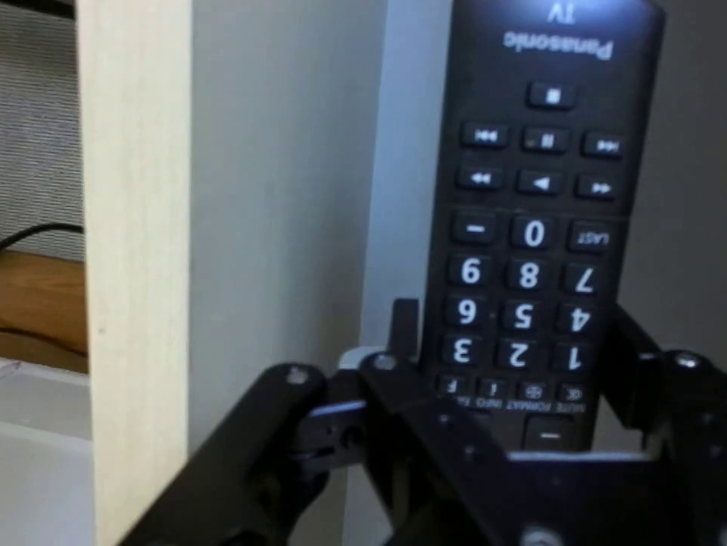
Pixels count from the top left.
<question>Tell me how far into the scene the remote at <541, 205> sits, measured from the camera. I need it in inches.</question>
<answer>Close to 5.4 inches.</answer>
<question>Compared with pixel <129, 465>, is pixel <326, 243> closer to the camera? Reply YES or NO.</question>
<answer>NO</answer>
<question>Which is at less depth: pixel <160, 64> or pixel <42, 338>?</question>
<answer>Pixel <160, 64> is closer to the camera.</answer>
